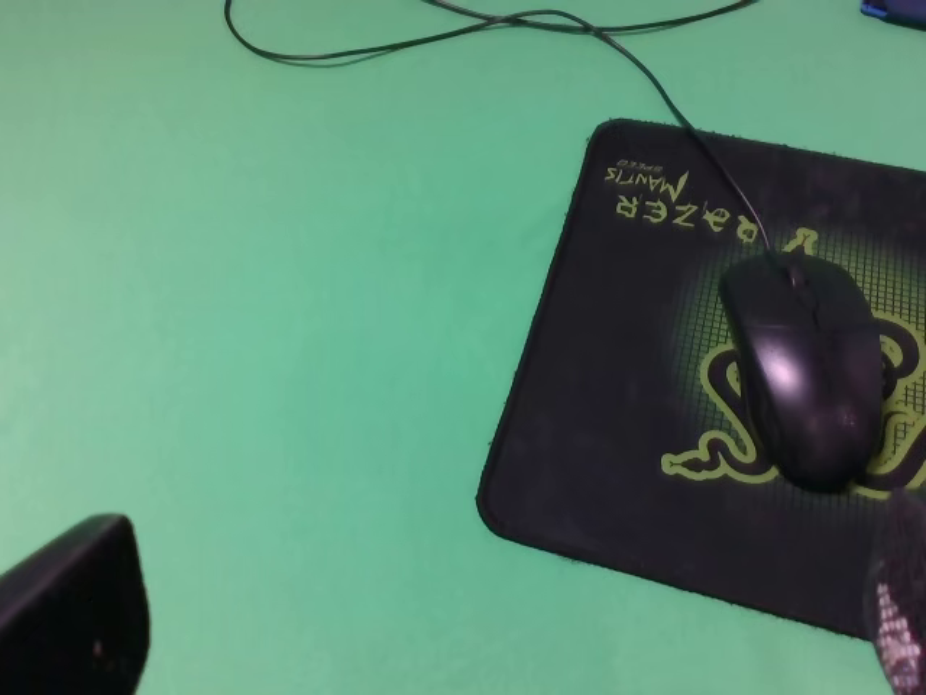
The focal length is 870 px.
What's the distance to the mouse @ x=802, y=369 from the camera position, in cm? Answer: 35.9 cm.
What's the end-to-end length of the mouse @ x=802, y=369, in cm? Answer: 11.0 cm.
